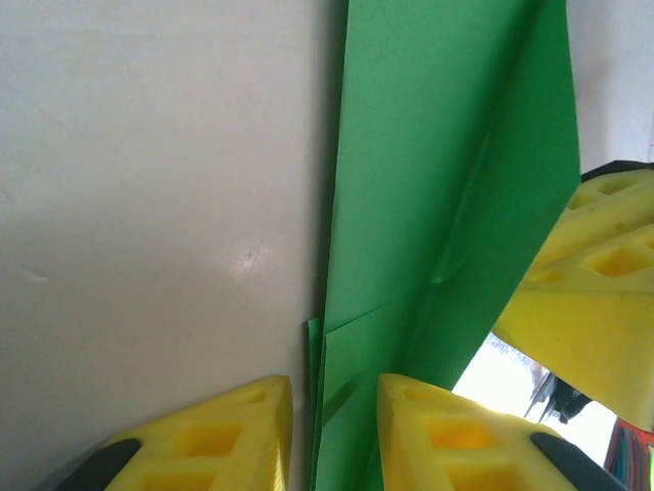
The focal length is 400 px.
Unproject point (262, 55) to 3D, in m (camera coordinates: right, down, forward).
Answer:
(-0.012, -0.034, 0.072)

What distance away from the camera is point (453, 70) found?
106mm

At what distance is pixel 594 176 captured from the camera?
0.448 feet

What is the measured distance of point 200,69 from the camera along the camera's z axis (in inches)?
2.56

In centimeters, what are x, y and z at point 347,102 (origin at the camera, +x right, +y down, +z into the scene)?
(0.4, -3.1, 8.7)

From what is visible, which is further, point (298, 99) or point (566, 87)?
point (566, 87)

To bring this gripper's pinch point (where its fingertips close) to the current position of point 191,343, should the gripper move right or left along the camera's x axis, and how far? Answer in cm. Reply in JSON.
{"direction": "left", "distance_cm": 2.7}

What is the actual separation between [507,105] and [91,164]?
110 mm

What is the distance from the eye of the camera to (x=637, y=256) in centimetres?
9.2

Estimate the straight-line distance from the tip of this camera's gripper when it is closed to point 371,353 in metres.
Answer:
0.021

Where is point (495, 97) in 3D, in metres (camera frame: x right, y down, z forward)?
(0.050, -0.044, 0.119)

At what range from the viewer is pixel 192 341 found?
0.244 ft

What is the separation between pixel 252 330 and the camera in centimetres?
8.4

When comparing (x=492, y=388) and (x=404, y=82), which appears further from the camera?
(x=492, y=388)

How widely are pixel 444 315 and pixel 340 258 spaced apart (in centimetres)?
4.2

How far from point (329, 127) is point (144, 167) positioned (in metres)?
0.040

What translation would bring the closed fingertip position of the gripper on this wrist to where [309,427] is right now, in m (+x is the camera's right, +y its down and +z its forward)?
(-0.006, 0.012, 0.010)

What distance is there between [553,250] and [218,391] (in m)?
0.096

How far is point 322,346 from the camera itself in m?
0.098

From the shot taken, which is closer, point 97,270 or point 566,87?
point 97,270

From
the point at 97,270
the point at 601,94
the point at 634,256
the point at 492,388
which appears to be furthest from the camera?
the point at 601,94

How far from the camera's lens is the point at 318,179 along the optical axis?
88 millimetres

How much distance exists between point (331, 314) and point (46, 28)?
7.4 centimetres

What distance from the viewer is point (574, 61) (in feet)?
0.593

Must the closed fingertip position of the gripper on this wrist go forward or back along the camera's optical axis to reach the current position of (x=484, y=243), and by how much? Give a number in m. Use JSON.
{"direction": "forward", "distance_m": 0.020}

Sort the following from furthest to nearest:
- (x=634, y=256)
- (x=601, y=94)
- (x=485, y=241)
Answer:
(x=601, y=94), (x=485, y=241), (x=634, y=256)

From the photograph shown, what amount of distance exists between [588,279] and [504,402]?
0.147m
